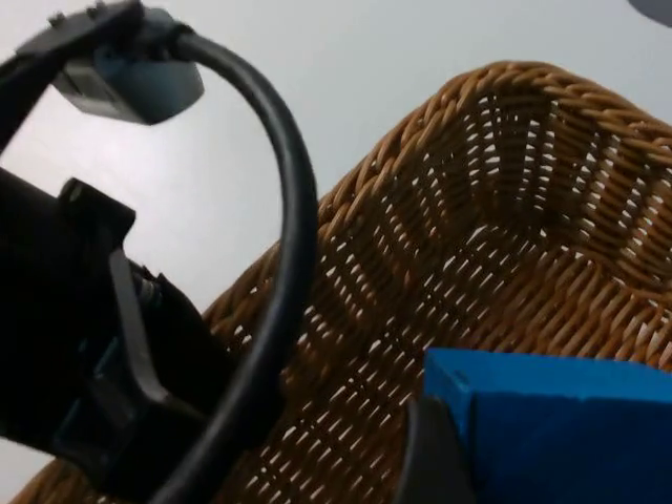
> Between the spot at (119, 359) and the spot at (271, 188), which is further from where the shot was taken? Answer in a sentence.
The more distant is the spot at (271, 188).
> Compare the spot at (29, 257) with the spot at (641, 30): which one is closer to the camera? Answer in a sentence.
The nearer one is the spot at (29, 257).
> How far does the camera sit from the spot at (572, 25)? Tell me briefly.
Depth: 465 mm.
> What's the camera's distance to the spot at (459, 149)? Tell me briefly.
About 326 mm from the camera.
> In this picture, how far from the camera is the spot at (33, 134)? Tell me briefly.
463 mm from the camera.
> Calculate the distance from the spot at (271, 188) to the spot at (119, 359). Answer in a sentence.
It comes to 276 mm.
> Please determine how far apart the spot at (29, 257) and the spot at (572, 25) are. Answer in a sentence.
It comes to 431 mm.
